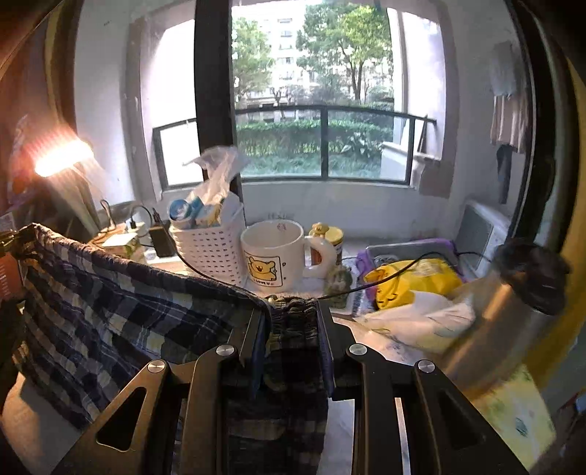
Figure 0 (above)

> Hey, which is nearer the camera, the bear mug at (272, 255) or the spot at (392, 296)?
The spot at (392, 296).
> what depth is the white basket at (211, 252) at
Roughly 12.2 inches.
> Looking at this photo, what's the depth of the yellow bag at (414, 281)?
Roughly 9.0 inches.
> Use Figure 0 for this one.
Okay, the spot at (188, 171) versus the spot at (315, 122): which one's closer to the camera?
The spot at (315, 122).
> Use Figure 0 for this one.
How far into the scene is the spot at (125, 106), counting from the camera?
Roughly 49.3 inches.
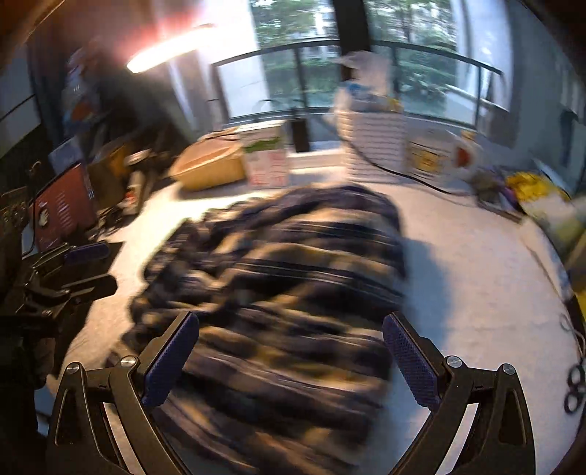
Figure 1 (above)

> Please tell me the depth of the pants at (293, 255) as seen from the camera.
Roughly 6.2 inches.
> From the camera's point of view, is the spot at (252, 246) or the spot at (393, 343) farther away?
The spot at (252, 246).
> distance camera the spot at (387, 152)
Roughly 11.2 inches.
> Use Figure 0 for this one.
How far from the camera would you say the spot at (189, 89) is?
Roughly 55.8 inches.
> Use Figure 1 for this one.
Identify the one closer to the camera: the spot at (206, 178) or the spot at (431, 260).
The spot at (431, 260).
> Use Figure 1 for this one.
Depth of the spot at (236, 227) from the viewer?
Roughly 8.3 inches.
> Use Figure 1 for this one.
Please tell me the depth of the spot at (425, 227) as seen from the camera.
Roughly 9.5 inches.
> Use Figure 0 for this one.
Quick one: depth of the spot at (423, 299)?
Roughly 7.0 inches.
